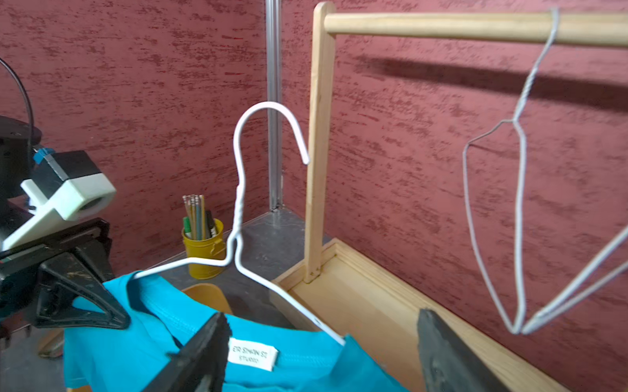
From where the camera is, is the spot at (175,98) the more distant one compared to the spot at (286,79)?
no
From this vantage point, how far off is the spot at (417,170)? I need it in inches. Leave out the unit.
23.3
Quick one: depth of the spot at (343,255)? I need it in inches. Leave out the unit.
29.7
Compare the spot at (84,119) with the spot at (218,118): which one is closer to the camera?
spot at (84,119)
